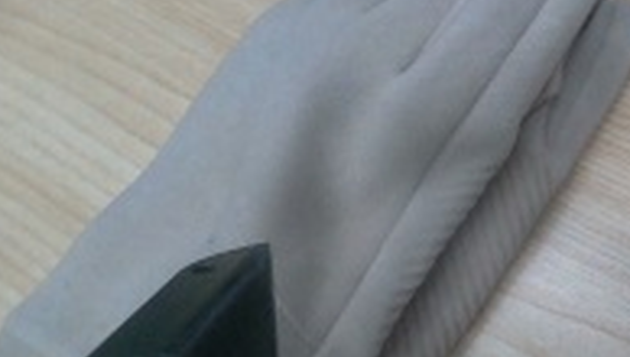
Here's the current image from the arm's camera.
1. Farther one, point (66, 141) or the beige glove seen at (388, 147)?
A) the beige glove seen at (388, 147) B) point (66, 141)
B
